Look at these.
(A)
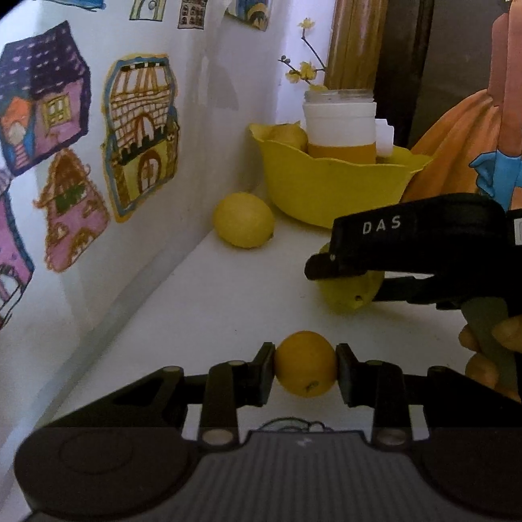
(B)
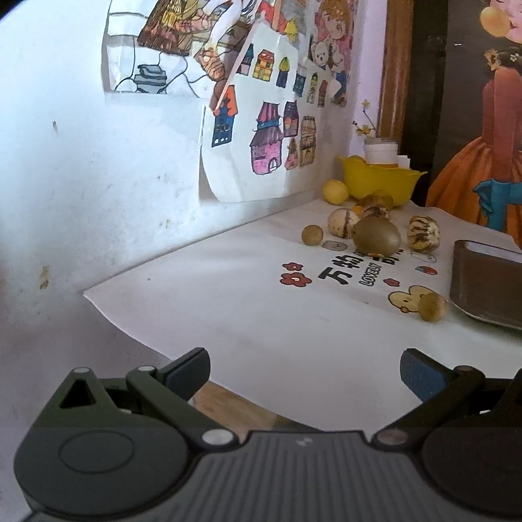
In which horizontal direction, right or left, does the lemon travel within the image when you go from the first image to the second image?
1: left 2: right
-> 2
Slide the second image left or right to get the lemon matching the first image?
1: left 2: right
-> 1
